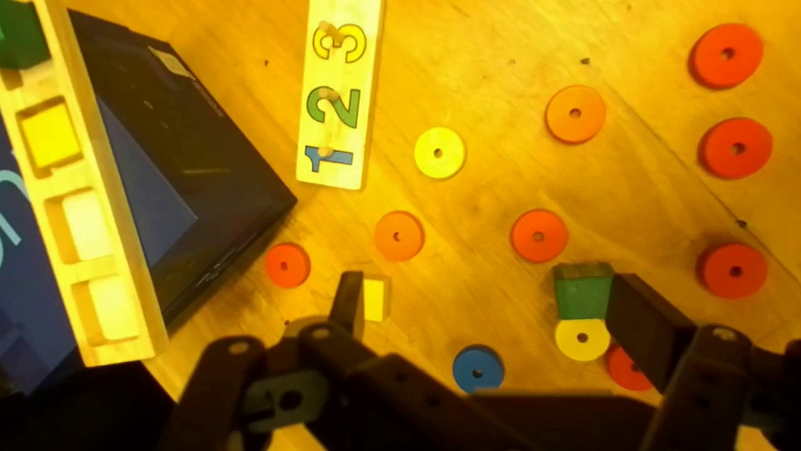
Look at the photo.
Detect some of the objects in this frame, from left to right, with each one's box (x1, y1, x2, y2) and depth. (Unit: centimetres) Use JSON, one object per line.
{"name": "green block", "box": [0, 0, 50, 70], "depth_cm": 24.0}
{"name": "black box", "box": [0, 11, 297, 392], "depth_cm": 27.0}
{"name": "yellow block", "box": [21, 103, 81, 169], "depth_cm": 25.6}
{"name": "orange disc", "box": [265, 242, 310, 288], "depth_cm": 37.2}
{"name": "wooden number board", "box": [296, 0, 383, 190], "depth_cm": 32.9}
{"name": "orange disc", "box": [375, 211, 424, 261], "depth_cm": 35.2}
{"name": "yellow disc", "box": [415, 127, 466, 179], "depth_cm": 33.1}
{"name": "blue disc", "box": [453, 345, 504, 393], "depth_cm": 34.4}
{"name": "orange disc", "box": [511, 210, 568, 262], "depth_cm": 32.4}
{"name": "orange disc", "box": [546, 85, 606, 144], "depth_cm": 30.4}
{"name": "green block", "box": [553, 262, 615, 319], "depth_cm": 28.6}
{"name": "yellow disc", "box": [556, 319, 611, 361], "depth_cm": 32.4}
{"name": "orange disc", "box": [690, 24, 763, 89], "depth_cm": 27.8}
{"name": "orange disc", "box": [698, 244, 768, 299], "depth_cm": 29.6}
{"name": "orange disc", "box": [700, 118, 772, 179], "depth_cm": 28.3}

